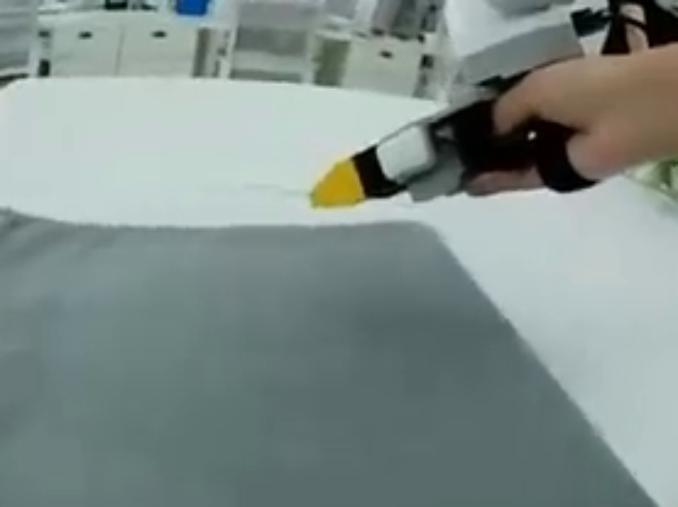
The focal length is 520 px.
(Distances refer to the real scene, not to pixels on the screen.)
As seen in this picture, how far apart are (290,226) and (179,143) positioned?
0.841ft

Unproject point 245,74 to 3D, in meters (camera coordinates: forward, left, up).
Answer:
(2.602, 0.519, 0.928)

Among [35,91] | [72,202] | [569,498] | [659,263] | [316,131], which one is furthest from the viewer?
[35,91]

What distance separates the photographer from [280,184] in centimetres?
51.7

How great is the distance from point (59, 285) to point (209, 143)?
0.339 m

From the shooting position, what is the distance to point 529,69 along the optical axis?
0.246 meters

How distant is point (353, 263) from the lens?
39.0 cm

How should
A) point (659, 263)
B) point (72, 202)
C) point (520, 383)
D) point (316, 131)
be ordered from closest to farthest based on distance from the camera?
point (520, 383) → point (72, 202) → point (659, 263) → point (316, 131)

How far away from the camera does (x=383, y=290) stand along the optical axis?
0.361 m

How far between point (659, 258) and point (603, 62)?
1.286 feet

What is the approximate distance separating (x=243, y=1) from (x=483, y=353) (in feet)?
8.695

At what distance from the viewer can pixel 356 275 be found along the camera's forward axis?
373 mm

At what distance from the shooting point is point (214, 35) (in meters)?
2.554

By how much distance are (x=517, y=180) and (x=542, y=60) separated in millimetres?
74

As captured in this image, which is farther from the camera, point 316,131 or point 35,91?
point 35,91

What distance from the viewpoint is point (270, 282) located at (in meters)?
0.350

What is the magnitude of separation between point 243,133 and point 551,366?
50.2 centimetres

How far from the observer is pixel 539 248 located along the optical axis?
470 mm

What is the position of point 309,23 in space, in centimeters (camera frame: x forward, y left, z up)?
(258.2, 20.4, 121.4)

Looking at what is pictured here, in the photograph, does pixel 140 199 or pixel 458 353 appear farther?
pixel 140 199

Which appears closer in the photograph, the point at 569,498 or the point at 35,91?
the point at 569,498

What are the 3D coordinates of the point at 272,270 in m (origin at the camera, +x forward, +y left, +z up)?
(0.365, 0.047, -0.012)

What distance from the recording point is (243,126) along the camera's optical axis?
0.699 metres
